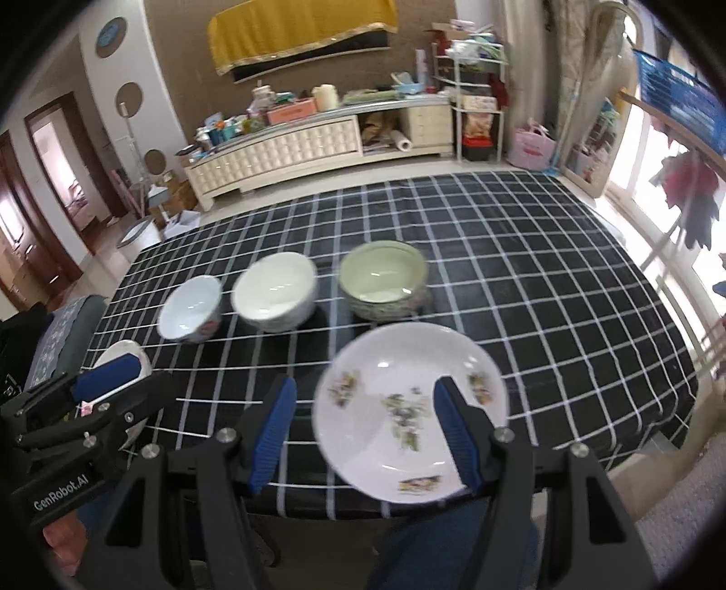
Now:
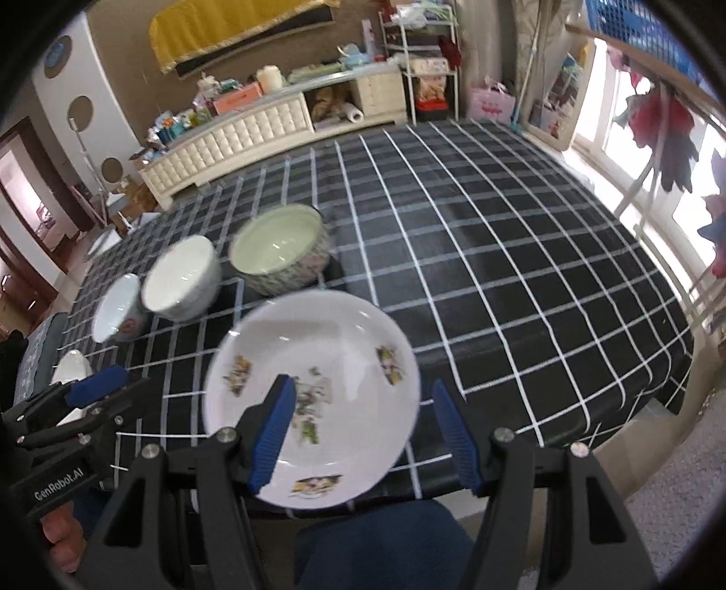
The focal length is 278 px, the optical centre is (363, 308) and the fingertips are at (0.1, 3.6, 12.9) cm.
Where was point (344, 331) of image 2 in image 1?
[443, 359]
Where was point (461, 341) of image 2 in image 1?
[528, 374]
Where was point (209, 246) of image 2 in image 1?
[309, 265]
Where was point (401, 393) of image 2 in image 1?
[491, 412]
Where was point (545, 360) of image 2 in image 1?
[585, 392]
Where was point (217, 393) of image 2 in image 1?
[325, 405]
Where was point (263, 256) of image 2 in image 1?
[361, 282]
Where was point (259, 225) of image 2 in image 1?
[360, 253]
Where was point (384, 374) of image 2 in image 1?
[475, 396]
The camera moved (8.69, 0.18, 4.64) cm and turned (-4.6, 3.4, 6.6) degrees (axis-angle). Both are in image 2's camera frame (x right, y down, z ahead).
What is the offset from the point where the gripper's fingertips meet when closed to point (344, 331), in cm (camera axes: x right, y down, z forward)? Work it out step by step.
In image 1: (443, 359)
Lens distortion: small
With the camera's turn undone = (443, 359) rotated by (4.6, -3.4, -6.6) degrees = (429, 327)
Shift in x = 429 - 344 = 85 px
Pixels from centre = 429 - 363 = 66 px
Depth = (focal length * move right - pixels from centre * move ahead) / shift = (278 * 8.69 - 66 * 4.64) / 85 = (2415.82 - 306.24) / 85 = 2109.58 / 85 = 24.8 cm
Right of the camera = (x - centre x) * depth / focal length = (344 - 363) * 24.8 / 278 = -1.7 cm
Down from the camera = (y - centre y) * depth / focal length = (331 - 308) * 24.8 / 278 = 2.1 cm
Offset = (right, down, depth) - fingertips = (-1.7, 2.1, 24.8) - (0.1, 3.6, 12.9) = (-1.8, -1.5, 11.9) cm
Is that point where the fingertips would close? no
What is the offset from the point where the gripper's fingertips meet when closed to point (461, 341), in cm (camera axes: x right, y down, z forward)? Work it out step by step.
In image 1: (528, 374)
Lens distortion: too large to triangulate
Depth: about 23.4 cm
Right of the camera: about 8.6 cm
Down from the camera: about 2.9 cm
Offset = (right, down, depth) - fingertips = (8.6, 2.9, 23.4) - (0.1, 3.6, 12.9) = (8.5, -0.7, 10.5) cm
Is that point where the fingertips would close? no
